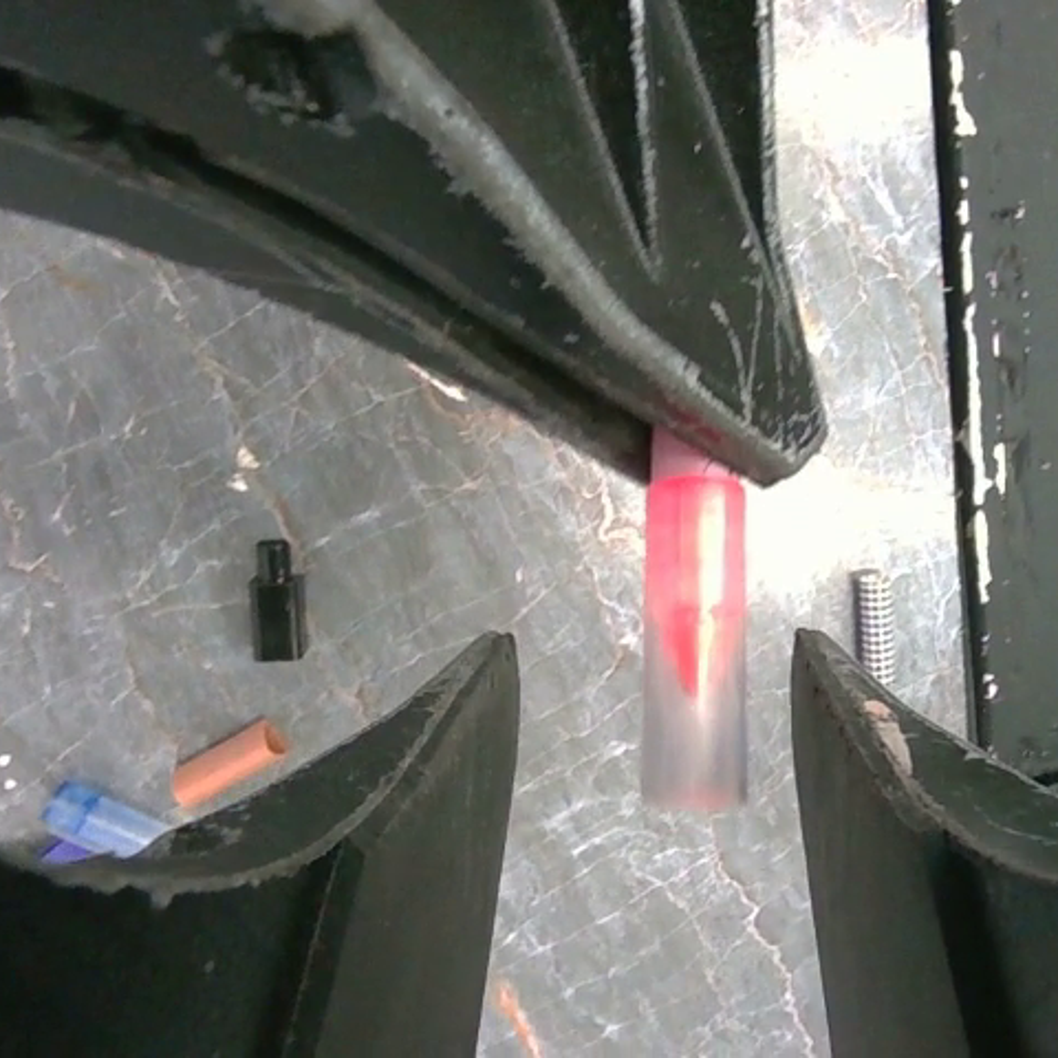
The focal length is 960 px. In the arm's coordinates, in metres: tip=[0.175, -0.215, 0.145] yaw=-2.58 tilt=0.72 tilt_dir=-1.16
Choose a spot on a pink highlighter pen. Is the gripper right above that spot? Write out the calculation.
Pink highlighter pen: at (693, 748)
Spot straight below the gripper: (652, 650)
Error right in the picture ≈ 0.000 m
Error up in the picture ≈ -0.001 m
Picture right, in the arm's axes = (cos(yaw), sin(yaw)) = (cos(-2.58), sin(-2.58)) = (-0.846, -0.533)
Picture up, in the arm's axes = (-sin(yaw), cos(yaw)) = (0.533, -0.846)
Move = error right × picture right + error up × picture up = 0.000 × (-0.846, -0.533) + (-0.001) × (0.533, -0.846) = (-0.001, 0.001) m
Target = tip + move = (0.175, -0.215) + (-0.001, 0.001) = (0.174, -0.214) m
Distance to move = √((-0.001)² + 0.001²) = 0.001 m
Lined up (within 0.02 m)? 0.001 < 0.02, so yes
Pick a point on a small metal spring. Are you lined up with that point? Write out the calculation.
Small metal spring: at (873, 585)
Spot straight below the gripper: (652, 650)
Error right in the picture ≈ 0.089 m
Error up in the picture ≈ -0.025 m (as if seen from straight overhead; perspective puts the point's pixel above the landing spot)
Picture right, in the arm's axes = (cos(yaw), sin(yaw)) = (cos(-2.58), sin(-2.58)) = (-0.846, -0.533)
Picture up, in the arm's axes = (-sin(yaw), cos(yaw)) = (0.533, -0.846)
Move = error right × picture right + error up × picture up = 0.089 × (-0.846, -0.533) + (-0.025) × (0.533, -0.846) = (-0.089, -0.026) m
Target = tip + move = (0.175, -0.215) + (-0.089, -0.026) = (0.086, -0.241) m
Distance to move = √((-0.089)² + (-0.026)²) = 0.093 m
Lined up (within 0.02 m)? 0.093 ≥ 0.02, so no
